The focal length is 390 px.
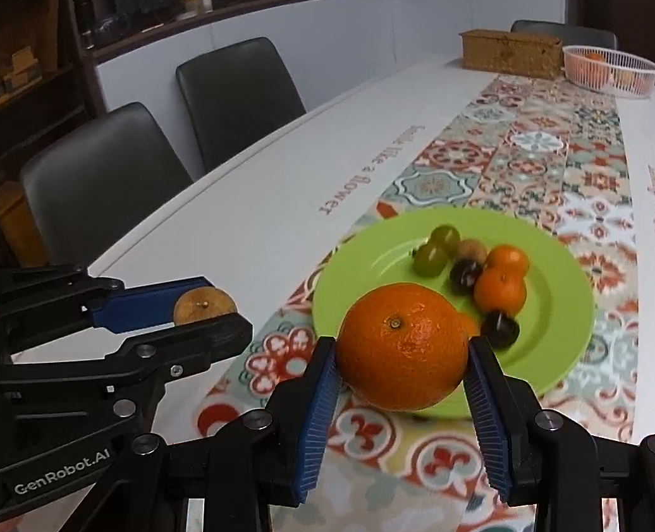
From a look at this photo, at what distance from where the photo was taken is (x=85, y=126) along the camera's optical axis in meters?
0.73

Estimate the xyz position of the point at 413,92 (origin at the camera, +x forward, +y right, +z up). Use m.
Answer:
(0.751, 0.172, 0.367)

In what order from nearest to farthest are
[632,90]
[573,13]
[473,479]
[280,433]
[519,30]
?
1. [280,433]
2. [473,479]
3. [632,90]
4. [519,30]
5. [573,13]

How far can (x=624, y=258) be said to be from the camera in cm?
29.1

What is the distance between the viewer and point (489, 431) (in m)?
0.08

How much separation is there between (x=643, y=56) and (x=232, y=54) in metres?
2.11

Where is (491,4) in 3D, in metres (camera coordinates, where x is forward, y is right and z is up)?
(1.410, 0.718, 1.239)

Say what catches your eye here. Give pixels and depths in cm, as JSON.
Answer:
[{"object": "plate", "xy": [561, 331], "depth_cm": 23.7}, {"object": "brown fruit", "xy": [204, 306], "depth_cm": 15.4}]

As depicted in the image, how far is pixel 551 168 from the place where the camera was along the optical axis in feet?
1.42

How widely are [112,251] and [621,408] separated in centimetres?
56.4

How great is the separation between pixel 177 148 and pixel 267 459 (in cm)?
110.3

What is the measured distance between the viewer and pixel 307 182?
1.661ft

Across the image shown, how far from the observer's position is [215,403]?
0.27m

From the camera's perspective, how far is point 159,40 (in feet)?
2.84

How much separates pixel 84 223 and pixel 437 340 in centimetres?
85.8

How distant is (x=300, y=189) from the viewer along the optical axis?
49.6cm

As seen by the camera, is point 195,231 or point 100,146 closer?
point 195,231

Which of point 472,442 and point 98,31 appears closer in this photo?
point 472,442
